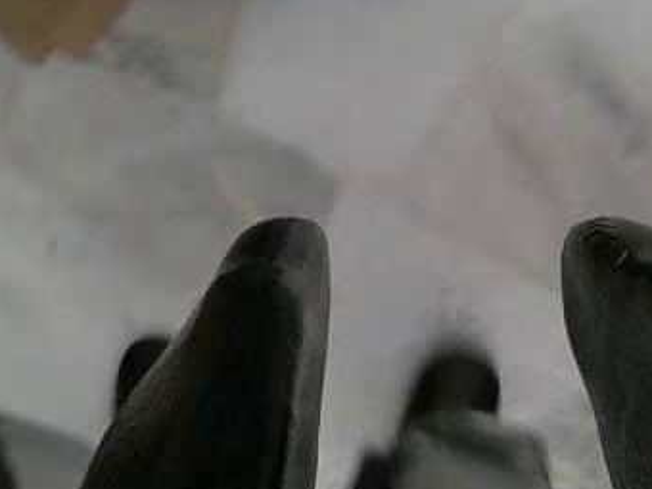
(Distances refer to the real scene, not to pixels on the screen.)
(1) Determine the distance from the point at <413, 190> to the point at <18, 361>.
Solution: 15.7 inches
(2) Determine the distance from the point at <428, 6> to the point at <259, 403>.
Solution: 25.9 inches
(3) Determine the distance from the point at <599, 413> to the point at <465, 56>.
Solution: 24.2 inches
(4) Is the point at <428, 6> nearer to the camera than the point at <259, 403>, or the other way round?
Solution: the point at <259, 403>
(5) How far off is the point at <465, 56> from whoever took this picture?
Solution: 26.4 inches
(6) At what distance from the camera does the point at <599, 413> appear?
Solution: 3.5 inches
